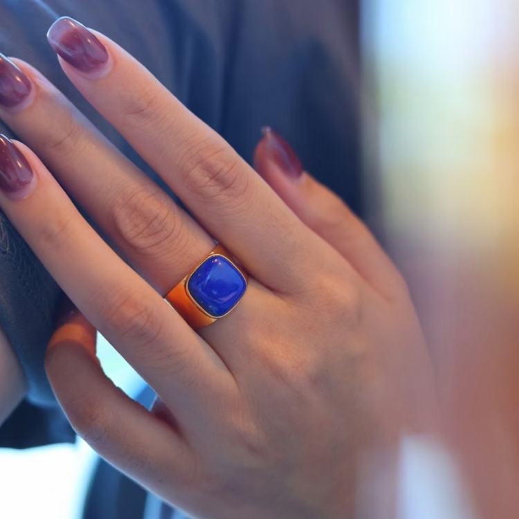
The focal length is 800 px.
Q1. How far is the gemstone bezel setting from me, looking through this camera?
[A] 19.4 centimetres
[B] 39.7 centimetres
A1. A

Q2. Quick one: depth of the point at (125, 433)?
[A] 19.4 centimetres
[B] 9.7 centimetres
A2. A

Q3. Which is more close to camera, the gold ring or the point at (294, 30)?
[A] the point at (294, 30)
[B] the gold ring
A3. B

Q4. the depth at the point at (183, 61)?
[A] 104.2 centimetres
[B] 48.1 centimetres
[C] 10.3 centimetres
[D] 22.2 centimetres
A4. D

